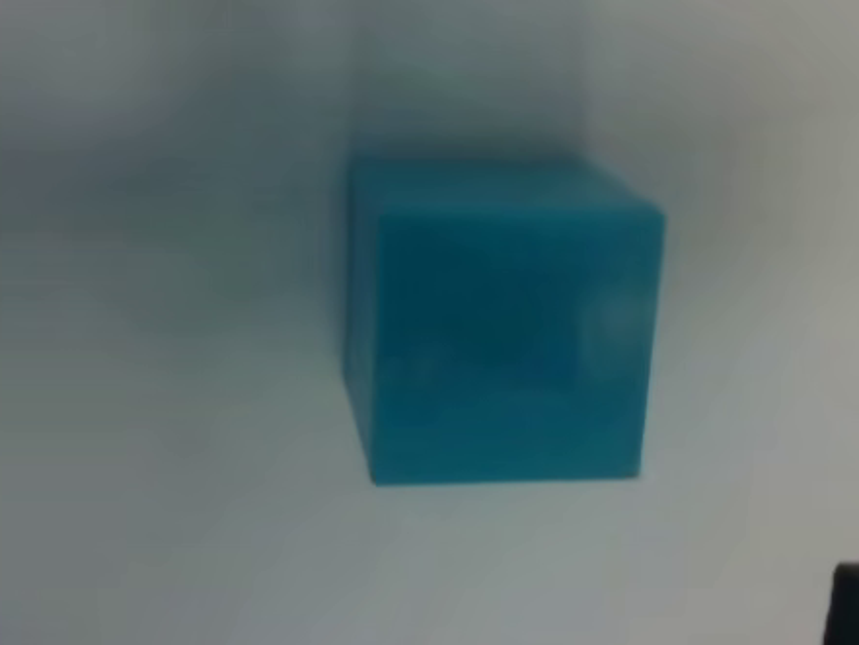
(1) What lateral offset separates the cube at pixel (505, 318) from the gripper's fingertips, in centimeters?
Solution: Close to 1.3 centimeters to the right.
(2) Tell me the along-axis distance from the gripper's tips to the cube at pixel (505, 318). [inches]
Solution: About 1.8 inches, forward only.
